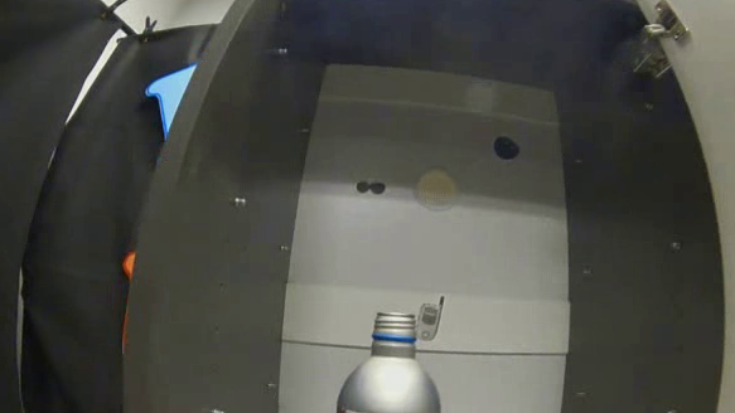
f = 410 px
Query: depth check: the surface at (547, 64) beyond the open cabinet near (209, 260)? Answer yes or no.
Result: yes
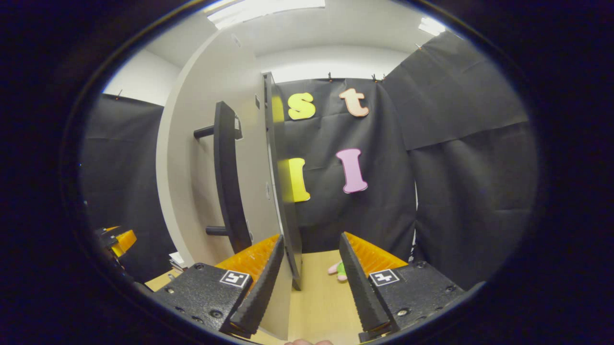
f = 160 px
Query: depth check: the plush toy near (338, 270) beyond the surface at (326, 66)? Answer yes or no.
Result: no
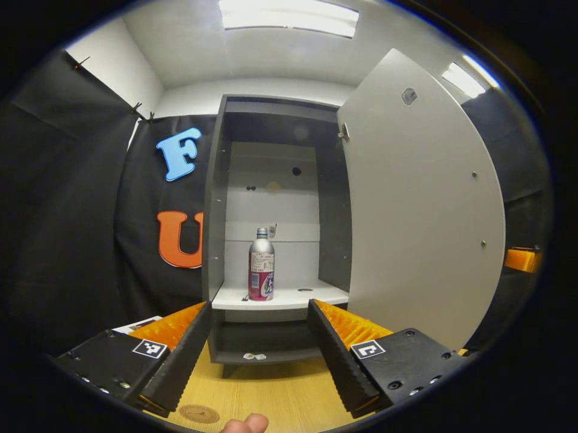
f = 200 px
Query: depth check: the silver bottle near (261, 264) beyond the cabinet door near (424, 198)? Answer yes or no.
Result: yes
